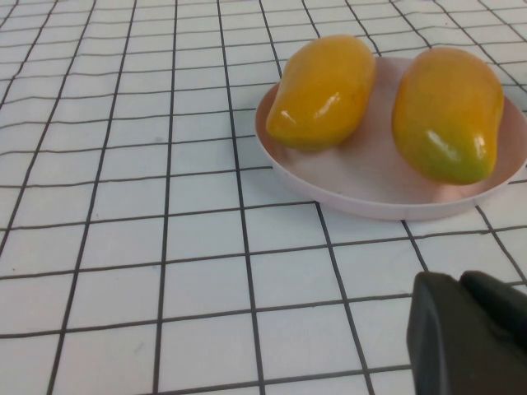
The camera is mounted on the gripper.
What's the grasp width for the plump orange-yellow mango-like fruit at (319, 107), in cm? roughly 6.1 cm
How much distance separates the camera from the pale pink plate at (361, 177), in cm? roughly 33.1 cm
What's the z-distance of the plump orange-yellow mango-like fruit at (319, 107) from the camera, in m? roughly 0.314 m
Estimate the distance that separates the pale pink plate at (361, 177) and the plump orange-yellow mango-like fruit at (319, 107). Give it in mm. roughly 55 mm
